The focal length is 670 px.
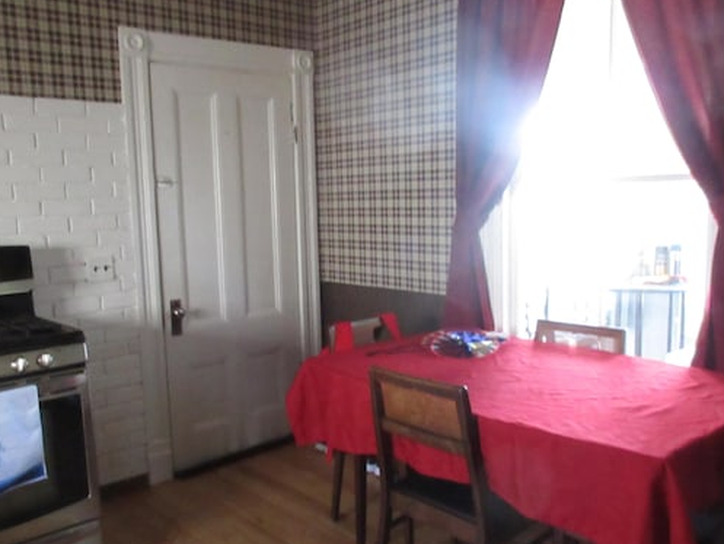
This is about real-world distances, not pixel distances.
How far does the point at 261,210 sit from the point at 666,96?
2097 mm

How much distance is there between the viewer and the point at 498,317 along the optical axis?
3140 millimetres

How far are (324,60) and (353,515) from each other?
7.98ft

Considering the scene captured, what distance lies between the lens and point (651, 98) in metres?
2.73

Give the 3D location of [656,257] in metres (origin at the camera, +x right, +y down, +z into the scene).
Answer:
(1.31, -0.06, 3.04)

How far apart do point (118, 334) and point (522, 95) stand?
83.1 inches

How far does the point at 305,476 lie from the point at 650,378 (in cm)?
185

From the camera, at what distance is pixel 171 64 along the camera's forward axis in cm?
325

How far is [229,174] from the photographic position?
11.6ft

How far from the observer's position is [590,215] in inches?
121

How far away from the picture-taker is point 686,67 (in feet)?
7.56

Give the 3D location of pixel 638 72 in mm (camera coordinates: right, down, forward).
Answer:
(1115, -805, 2755)

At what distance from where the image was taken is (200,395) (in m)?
3.49

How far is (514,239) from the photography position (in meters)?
3.04

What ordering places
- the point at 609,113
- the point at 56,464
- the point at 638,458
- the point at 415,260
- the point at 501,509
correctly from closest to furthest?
the point at 638,458 → the point at 501,509 → the point at 56,464 → the point at 609,113 → the point at 415,260

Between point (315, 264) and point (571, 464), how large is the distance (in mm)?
2439

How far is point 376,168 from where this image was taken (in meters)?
3.53

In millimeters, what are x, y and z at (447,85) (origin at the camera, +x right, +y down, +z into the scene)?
(399, -867, 3148)

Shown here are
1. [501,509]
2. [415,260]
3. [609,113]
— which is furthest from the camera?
[415,260]

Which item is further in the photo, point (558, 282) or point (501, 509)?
point (558, 282)

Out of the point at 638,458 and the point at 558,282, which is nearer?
the point at 638,458

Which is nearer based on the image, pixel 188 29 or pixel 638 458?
pixel 638 458

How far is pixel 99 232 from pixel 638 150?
237 cm
